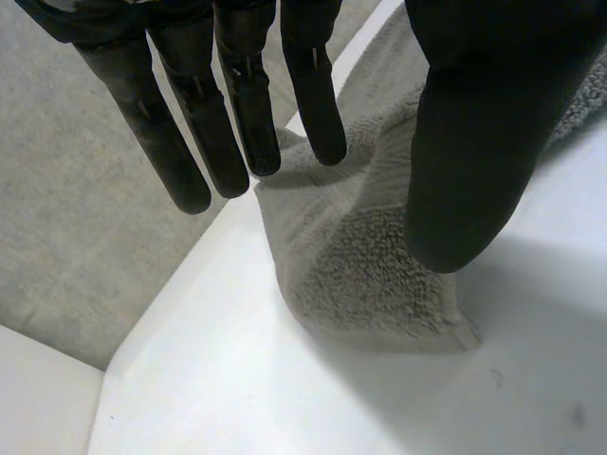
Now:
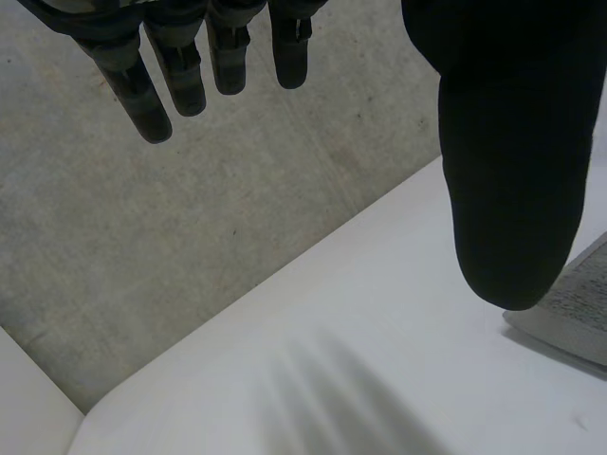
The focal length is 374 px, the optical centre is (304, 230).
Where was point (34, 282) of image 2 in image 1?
[0, 267]
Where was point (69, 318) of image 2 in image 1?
[52, 291]
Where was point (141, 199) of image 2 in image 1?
[74, 152]
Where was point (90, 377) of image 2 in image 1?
[96, 338]
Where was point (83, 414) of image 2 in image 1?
[103, 371]
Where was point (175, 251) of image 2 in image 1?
[131, 195]
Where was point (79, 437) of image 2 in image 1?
[105, 387]
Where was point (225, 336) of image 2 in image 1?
[205, 255]
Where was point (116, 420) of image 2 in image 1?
[131, 360]
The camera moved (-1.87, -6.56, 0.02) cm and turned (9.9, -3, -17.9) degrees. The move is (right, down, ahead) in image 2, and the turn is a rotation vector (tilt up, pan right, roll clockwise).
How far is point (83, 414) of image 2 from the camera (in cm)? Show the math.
In image 1: (103, 371)
Lens distortion: small
Corrected for the turn = (103, 371) rotated by (-9.9, 3, 17.9) degrees = (70, 373)
Parallax in y = 373 − 414 = -41 px
Pixels from centre = 373 − 230 = 143 px
Depth = (focal length × move down − pixels from centre × move ahead) / parallax = (374 × (-6.56) − 143 × 0.02) / (-41) = (-2453.44 − 2.86) / (-41) = -2456.3 / (-41) = 59.9 cm
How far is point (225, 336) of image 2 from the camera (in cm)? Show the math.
In image 1: (205, 255)
Lens distortion: small
Corrected for the turn = (205, 255) rotated by (-9.9, 3, 17.9) degrees = (211, 290)
Parallax in y = 290 − 336 = -46 px
Pixels from centre = 290 − 230 = 60 px
Depth = (focal length × move down − pixels from centre × move ahead) / parallax = (374 × (-6.56) − 60 × 0.02) / (-46) = (-2453.44 − 1.2) / (-46) = -2454.64 / (-46) = 53.4 cm
